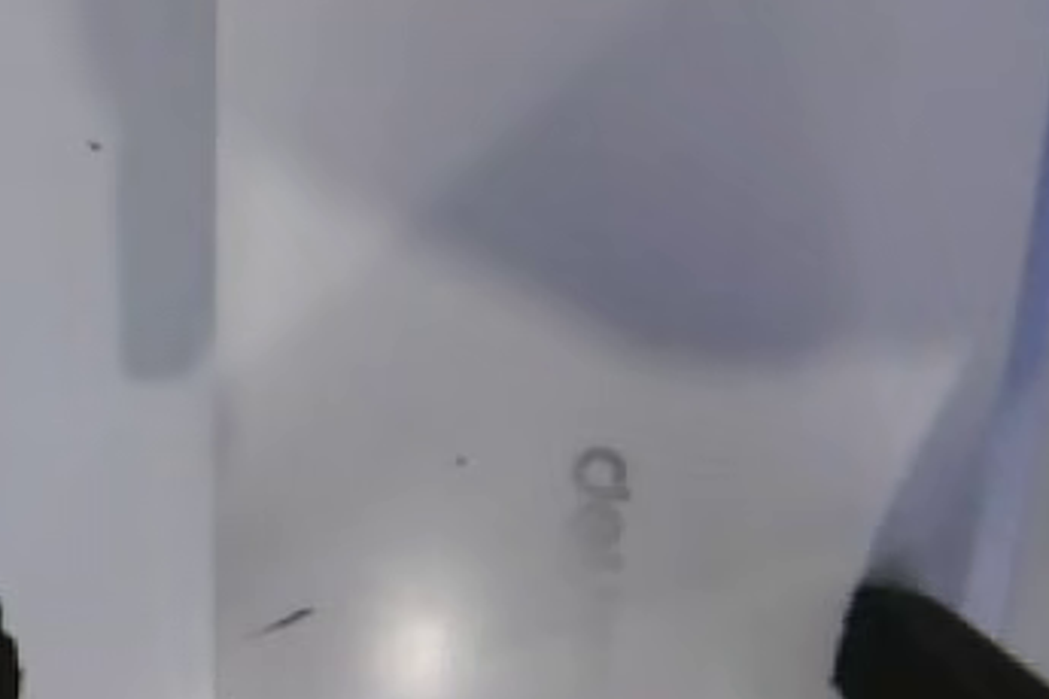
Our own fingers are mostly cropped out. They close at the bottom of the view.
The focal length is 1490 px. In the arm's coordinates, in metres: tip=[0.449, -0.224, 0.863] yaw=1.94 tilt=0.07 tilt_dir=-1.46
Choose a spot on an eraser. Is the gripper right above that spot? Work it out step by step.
Eraser: at (627, 308)
Spot straight below the gripper: (428, 639)
Gap right in the image ≈ 0.016 m
Gap up in the image ≈ 0.029 m
Image right, in the arm's axes = (cos(yaw), sin(yaw)) = (cos(1.94), sin(1.94)) = (-0.361, 0.933)
Image up, in the arm's axes = (-sin(yaw), cos(yaw)) = (-0.933, -0.361)
Move = gap right × image right + gap up × image up = 0.016 × (-0.361, 0.933) + 0.029 × (-0.933, -0.361) = (-0.033, 0.004) m
Target = tip + move = (0.449, -0.224) + (-0.033, 0.004) = (0.416, -0.220) m
Length of the move = √((-0.033)² + 0.004²) = 0.033 m
Lined up (within 0.02 m)? 0.033 ≥ 0.02, so no
